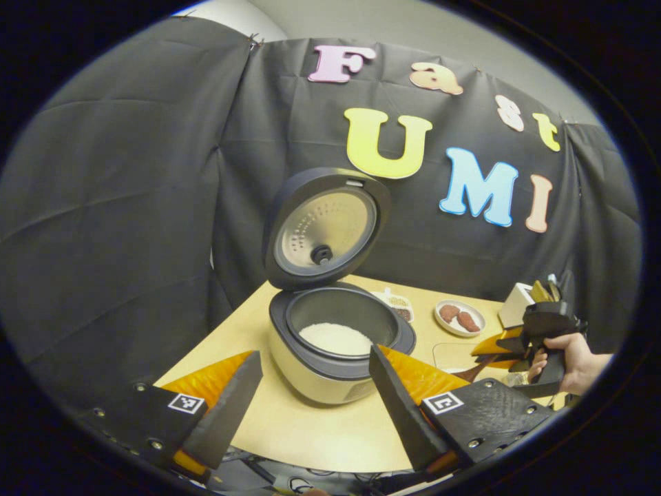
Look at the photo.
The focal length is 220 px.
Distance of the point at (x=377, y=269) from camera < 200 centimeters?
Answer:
yes
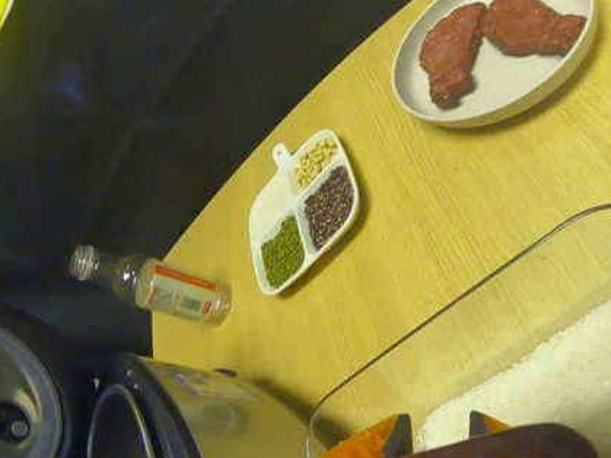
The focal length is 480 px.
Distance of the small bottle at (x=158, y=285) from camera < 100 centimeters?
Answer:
yes
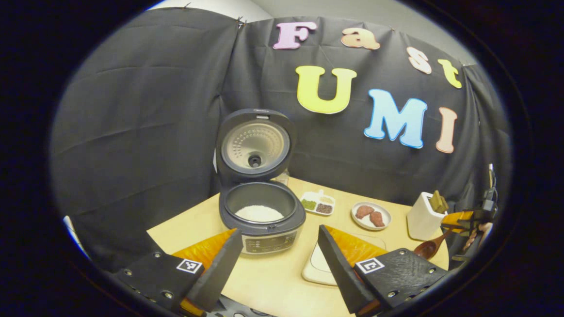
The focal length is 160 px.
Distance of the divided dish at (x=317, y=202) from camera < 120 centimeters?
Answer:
yes
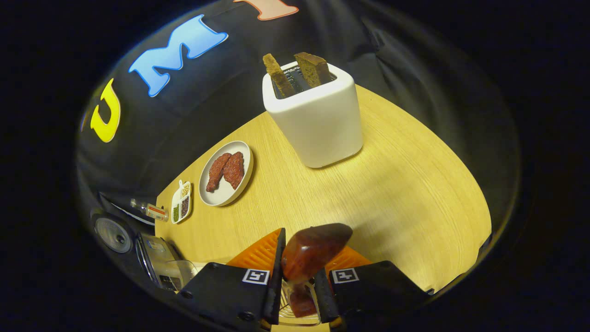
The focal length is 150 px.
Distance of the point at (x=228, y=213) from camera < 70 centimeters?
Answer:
yes
